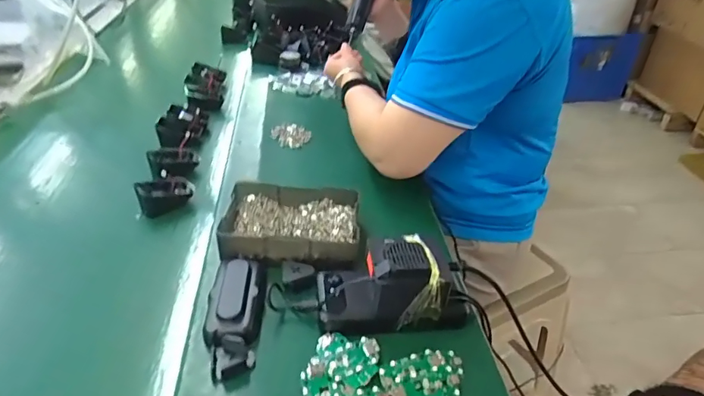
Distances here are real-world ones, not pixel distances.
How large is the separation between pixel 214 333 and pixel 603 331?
4.100 ft

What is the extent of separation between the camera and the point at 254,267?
52.1 centimetres

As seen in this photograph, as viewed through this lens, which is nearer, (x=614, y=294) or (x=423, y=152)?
(x=423, y=152)

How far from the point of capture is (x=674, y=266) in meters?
1.797

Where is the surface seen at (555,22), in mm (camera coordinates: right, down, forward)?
(258, -223, 597)

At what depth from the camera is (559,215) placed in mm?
1925

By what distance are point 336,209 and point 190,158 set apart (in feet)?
0.864

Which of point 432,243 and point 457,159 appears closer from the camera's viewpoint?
point 457,159

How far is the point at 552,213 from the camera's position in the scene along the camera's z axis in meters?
1.933

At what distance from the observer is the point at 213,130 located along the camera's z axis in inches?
34.16

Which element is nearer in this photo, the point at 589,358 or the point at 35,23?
the point at 35,23

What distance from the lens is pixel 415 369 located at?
43.5 cm

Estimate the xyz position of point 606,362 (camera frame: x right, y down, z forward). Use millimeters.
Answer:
(709, 457, 1274)

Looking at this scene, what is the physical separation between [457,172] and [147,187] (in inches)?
16.92

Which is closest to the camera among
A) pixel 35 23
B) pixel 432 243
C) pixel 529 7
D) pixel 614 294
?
pixel 529 7

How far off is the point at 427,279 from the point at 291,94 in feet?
2.152

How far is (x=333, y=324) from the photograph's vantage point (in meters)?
0.469

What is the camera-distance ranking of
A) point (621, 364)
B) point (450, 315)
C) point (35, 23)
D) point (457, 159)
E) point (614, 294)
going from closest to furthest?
point (450, 315) < point (457, 159) < point (35, 23) < point (621, 364) < point (614, 294)

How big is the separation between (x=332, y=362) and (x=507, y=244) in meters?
0.428

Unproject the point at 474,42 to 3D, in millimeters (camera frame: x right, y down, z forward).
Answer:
(151, -190, 579)

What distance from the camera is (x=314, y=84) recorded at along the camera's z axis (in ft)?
3.351

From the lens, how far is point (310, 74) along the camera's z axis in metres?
1.046

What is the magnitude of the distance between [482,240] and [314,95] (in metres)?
0.479
